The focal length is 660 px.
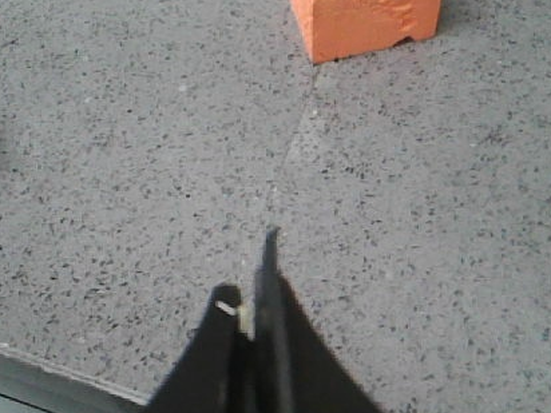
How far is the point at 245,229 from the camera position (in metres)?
0.272

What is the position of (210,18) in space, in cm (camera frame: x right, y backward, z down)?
(-3.5, -34.4, -10.1)

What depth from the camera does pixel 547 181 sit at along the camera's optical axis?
0.907ft

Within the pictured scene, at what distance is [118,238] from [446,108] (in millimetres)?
156

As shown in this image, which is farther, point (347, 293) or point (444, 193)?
point (444, 193)

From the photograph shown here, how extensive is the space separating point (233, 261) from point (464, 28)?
168 mm

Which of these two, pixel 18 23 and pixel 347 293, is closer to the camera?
pixel 347 293

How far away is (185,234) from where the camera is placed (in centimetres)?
27.3

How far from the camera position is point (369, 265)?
261mm

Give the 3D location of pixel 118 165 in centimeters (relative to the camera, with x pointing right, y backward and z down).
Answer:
(-7.1, -29.5, -1.9)

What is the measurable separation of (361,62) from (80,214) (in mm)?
151

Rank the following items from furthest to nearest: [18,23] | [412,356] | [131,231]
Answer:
1. [18,23]
2. [131,231]
3. [412,356]

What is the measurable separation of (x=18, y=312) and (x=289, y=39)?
18.2cm

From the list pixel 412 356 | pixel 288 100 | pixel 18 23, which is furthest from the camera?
pixel 18 23

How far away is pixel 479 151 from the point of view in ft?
0.939

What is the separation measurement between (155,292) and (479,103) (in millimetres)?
165

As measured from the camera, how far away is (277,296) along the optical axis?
10.4 centimetres

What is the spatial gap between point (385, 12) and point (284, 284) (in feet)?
0.728

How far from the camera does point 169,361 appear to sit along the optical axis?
24.4 cm

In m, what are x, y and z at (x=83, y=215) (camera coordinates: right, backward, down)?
(-0.082, -0.281, 0.004)

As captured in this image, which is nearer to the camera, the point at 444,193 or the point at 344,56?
the point at 444,193

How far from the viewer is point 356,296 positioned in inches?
10.00

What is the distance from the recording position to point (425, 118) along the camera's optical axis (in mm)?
298
